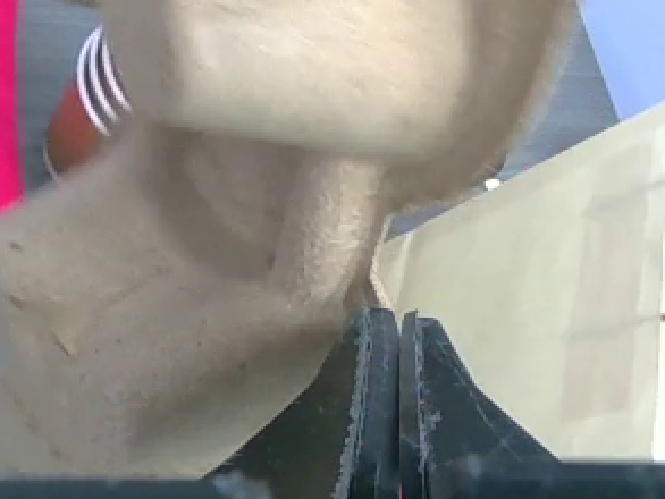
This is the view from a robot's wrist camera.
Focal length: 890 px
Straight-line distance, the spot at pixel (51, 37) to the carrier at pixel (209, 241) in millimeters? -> 435 mm.
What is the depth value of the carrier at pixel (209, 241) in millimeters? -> 162 mm.
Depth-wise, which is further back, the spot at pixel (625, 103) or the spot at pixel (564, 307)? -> The spot at pixel (625, 103).
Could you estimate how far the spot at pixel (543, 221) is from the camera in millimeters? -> 471 mm.
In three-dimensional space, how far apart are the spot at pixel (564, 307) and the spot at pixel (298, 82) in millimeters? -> 315 mm.
